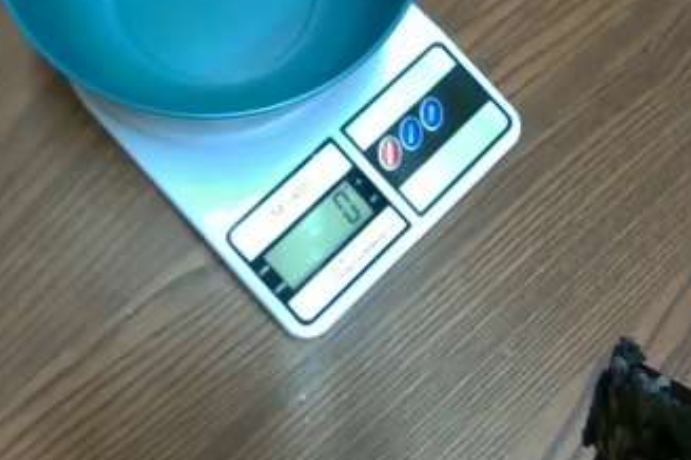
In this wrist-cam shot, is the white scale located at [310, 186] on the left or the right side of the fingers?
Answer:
Confirmed: right.
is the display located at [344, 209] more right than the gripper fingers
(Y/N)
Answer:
Y
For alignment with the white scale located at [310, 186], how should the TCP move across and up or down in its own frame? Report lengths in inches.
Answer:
Go 0.7 inches to the right and 3.2 inches down.
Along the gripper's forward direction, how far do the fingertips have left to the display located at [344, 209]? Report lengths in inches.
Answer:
The display located at [344, 209] is 7.8 inches ahead.
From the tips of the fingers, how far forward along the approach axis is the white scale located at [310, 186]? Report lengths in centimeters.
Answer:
20.2 centimeters from the fingertips.
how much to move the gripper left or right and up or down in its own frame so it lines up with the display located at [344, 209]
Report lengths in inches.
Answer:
Aligning the claw with the display located at [344, 209] in gripper coordinates takes 1.3 inches to the right and 3.6 inches down.
